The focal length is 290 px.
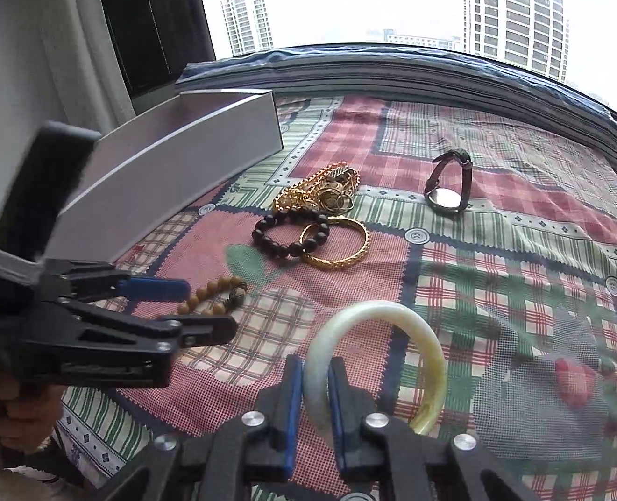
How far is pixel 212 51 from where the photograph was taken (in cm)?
74.8

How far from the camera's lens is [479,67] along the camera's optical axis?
441 mm

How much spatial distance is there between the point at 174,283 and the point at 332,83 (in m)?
0.579

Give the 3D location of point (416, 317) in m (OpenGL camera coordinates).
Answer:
(0.056, -0.034, -0.138)

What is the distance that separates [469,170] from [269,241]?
208 millimetres

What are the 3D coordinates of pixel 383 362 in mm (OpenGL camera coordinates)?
(51, -75, -180)

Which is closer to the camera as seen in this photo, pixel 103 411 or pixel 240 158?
pixel 103 411

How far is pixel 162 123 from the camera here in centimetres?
52.6

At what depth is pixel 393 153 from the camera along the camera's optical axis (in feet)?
1.265

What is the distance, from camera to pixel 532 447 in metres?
0.109

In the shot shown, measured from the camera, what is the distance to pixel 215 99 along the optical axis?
0.440m

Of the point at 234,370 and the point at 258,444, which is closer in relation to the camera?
the point at 258,444

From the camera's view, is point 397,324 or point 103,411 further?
point 103,411

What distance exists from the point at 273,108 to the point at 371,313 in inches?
13.89

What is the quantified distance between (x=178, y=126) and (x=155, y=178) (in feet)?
1.107

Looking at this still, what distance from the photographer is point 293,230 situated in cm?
28.9

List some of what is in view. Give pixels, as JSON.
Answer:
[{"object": "jade bangle", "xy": [379, 333]}]

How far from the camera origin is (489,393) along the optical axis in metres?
0.147
